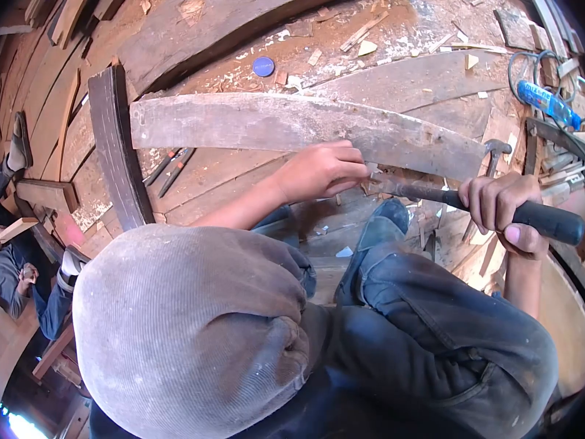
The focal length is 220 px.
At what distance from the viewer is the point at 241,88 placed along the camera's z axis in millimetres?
364

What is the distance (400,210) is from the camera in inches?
18.20

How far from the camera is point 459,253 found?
1.893 feet

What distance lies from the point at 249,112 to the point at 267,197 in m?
0.153

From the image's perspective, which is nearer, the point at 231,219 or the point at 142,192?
the point at 231,219

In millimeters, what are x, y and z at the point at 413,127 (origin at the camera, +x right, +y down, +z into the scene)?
(220, -163, 337)

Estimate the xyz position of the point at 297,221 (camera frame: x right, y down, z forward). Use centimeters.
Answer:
(1.1, 0.5, 52.2)

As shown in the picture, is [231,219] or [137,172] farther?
[137,172]

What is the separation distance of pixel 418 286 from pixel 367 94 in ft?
1.127

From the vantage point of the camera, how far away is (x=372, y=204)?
493 mm

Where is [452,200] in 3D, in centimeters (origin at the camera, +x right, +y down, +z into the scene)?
(17.6, -2.0, 19.9)

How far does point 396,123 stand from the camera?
0.336 metres

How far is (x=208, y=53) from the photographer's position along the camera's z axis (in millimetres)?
283

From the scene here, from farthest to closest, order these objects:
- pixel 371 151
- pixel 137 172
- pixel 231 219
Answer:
pixel 137 172 > pixel 371 151 > pixel 231 219

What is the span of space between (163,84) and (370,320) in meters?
0.570

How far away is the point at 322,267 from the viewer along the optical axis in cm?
52.9

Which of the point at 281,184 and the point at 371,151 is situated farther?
the point at 371,151

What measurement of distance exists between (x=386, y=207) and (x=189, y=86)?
0.491 m

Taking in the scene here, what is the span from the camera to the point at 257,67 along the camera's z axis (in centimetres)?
33.3

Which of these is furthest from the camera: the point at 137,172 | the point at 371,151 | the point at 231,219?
the point at 137,172

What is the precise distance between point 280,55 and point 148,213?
0.492 meters

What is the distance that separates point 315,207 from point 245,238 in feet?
1.159

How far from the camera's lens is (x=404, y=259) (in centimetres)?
34.5
